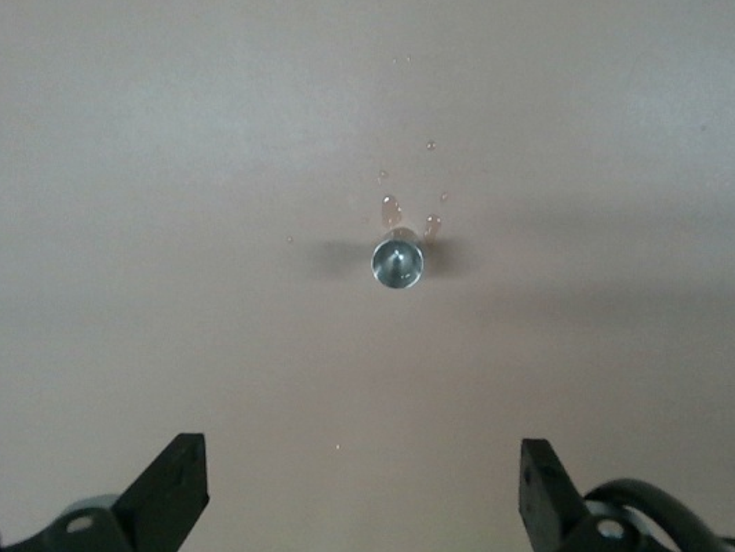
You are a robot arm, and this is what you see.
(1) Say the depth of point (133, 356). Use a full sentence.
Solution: The image puts point (133, 356) at a depth of 67.0 cm.
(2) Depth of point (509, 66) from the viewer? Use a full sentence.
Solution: Seen from the camera, point (509, 66) lies at a depth of 55.8 cm.
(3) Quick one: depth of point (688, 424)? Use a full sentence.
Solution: The scene depth at point (688, 424) is 62.2 cm.
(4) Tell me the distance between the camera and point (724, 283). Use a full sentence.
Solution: The z-distance from the camera to point (724, 283) is 58.3 cm.
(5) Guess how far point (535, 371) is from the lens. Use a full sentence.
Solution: By my estimate, point (535, 371) is 62.7 cm from the camera.
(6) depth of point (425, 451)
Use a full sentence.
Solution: The camera is separated from point (425, 451) by 66.2 cm.
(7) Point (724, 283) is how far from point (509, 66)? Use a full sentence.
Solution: Between point (509, 66) and point (724, 283), the distance is 34.6 cm.
